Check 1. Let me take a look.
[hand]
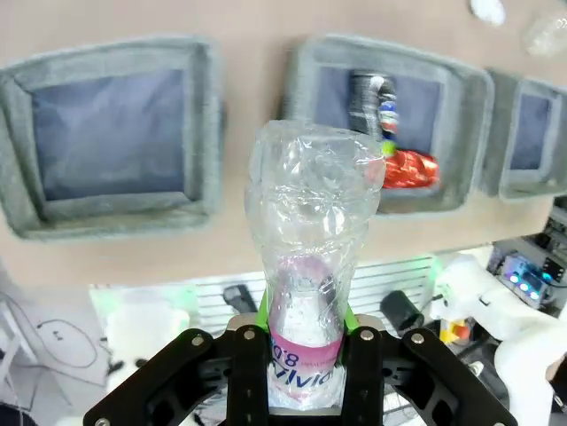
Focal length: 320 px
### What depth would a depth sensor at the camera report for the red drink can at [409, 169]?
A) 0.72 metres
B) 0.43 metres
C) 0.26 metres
B

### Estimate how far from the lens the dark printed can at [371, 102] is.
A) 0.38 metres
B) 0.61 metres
A

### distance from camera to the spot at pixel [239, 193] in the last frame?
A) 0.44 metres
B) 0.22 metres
A

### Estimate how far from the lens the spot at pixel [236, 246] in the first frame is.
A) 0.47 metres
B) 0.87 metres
A

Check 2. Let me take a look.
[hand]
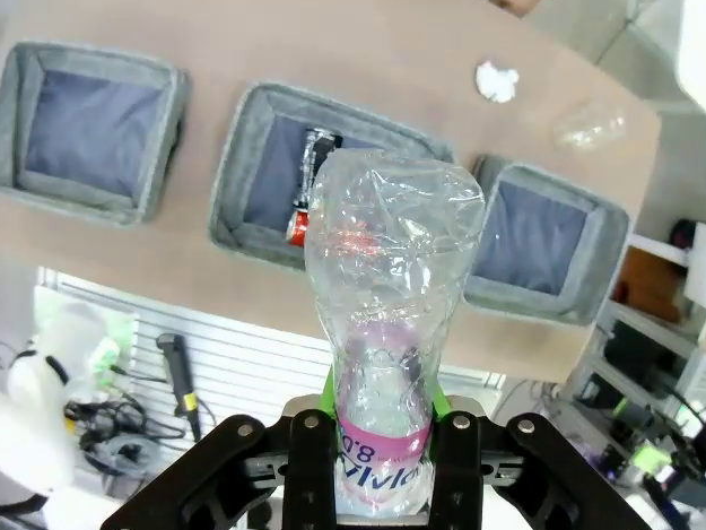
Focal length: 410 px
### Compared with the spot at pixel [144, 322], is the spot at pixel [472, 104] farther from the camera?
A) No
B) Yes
A

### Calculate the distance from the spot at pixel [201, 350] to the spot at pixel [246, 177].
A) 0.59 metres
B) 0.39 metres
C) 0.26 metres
B

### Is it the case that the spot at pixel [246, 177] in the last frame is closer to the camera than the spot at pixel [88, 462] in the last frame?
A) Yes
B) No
A

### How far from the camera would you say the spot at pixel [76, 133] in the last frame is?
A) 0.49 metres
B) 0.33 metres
A

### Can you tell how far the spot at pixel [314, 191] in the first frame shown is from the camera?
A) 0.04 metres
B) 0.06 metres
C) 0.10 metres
C

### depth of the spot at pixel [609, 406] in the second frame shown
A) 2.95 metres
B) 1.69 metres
B

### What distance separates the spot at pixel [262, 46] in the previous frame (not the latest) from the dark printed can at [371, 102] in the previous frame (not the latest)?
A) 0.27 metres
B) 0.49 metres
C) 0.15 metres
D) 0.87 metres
C

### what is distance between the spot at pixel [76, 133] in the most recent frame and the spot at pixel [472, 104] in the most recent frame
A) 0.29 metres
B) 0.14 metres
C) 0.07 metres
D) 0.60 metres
D

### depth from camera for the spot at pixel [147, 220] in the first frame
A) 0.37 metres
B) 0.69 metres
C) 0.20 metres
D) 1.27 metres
A

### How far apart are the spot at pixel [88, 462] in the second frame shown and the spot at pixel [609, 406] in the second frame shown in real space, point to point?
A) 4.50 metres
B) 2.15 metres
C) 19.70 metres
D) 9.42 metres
B

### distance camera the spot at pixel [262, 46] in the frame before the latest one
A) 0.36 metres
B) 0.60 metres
A

